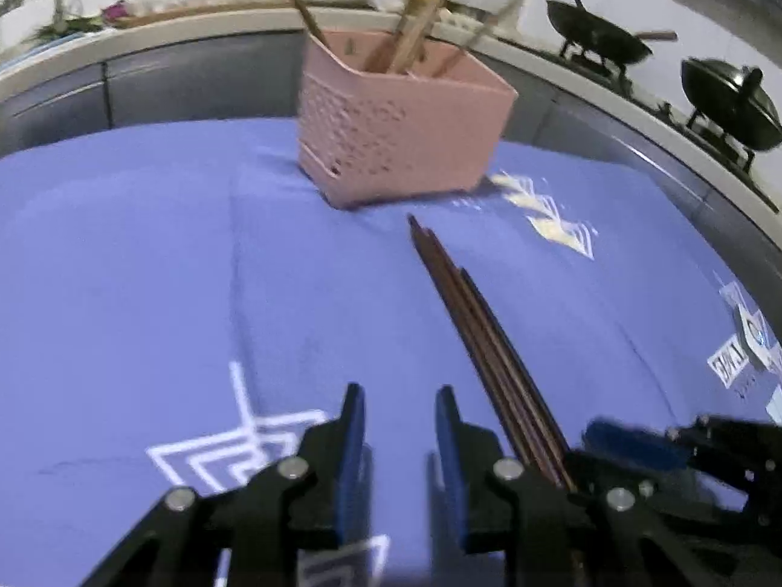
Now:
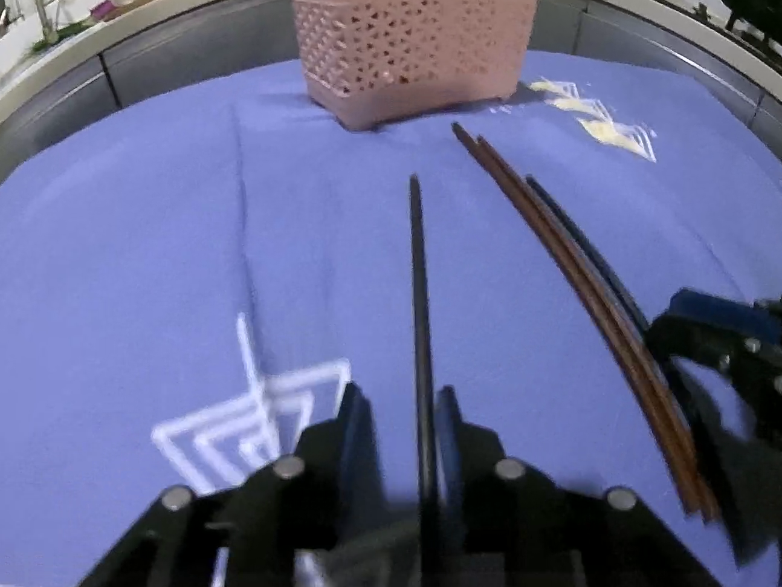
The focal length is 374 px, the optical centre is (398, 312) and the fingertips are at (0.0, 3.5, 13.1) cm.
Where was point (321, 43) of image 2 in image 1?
[323, 124]
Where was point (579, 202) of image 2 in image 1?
[518, 297]
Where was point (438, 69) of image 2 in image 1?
[416, 163]
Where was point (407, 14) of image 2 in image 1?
[400, 113]
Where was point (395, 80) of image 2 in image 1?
[379, 169]
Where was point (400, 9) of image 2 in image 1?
[396, 108]
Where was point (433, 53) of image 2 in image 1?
[415, 149]
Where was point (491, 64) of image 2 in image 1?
[462, 163]
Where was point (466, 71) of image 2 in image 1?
[440, 167]
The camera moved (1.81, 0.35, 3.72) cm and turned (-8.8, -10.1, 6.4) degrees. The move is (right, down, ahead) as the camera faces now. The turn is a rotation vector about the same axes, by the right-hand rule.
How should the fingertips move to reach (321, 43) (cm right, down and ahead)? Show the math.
Same point in image 1: (323, 124)
Lens distortion: too large to triangulate
Depth by eye ≈ 18.5 cm
Right of the camera ≈ -4.8 cm
Down from the camera ≈ -16.8 cm
Offset = (right, down, depth) - fingertips = (-4.8, -16.8, 18.5) - (0.0, 3.5, 13.1) = (-4.8, -20.3, 5.4) cm
Is that point where the fingertips would close? no
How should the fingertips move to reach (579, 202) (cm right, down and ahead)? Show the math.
Same point in image 1: (518, 297)
Lens distortion: too large to triangulate
Depth by eye ≈ 19.0 cm
Right of the camera ≈ 10.4 cm
Down from the camera ≈ -6.3 cm
Offset = (right, down, depth) - fingertips = (10.4, -6.3, 19.0) - (0.0, 3.5, 13.1) = (10.4, -9.8, 5.9) cm
Is that point where the fingertips would close? no
